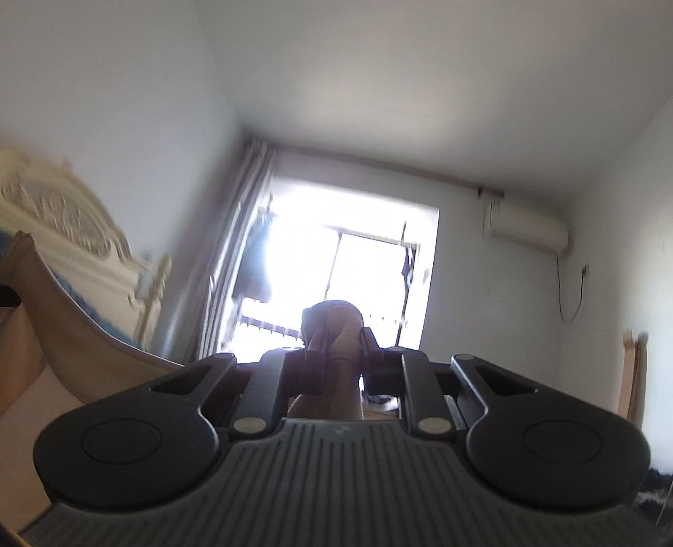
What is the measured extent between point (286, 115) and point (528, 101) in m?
1.77

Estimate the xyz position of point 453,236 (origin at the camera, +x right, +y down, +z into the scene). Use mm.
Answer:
(895, -217, 2367)

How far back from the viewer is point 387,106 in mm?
1951

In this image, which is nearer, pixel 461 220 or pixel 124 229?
pixel 124 229

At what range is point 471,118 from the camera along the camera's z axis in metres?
1.82

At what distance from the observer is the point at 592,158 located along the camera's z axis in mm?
1656

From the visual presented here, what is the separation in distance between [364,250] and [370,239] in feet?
0.39

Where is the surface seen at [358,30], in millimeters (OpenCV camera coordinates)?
(99, -1306, 1390)

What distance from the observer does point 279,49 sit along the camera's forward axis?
5.326ft

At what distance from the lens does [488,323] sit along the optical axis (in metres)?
2.12

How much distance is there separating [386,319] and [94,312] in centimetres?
239.3

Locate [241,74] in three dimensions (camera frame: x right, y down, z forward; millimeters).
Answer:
(-715, -1369, 1881)

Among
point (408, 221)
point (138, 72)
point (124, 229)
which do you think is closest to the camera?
point (138, 72)

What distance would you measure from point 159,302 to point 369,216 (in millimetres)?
1887

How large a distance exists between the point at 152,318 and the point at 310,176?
1673 millimetres

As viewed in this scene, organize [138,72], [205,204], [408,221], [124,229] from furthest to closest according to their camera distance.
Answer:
[408,221]
[205,204]
[124,229]
[138,72]

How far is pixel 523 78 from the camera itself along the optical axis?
1.35m

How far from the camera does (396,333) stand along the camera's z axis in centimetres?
286.5

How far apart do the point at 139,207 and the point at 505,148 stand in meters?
2.48

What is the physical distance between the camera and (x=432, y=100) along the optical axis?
1789 millimetres

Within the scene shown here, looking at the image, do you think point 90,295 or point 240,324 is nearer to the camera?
point 90,295

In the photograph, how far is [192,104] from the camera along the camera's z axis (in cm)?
171.6

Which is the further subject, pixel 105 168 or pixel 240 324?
pixel 240 324
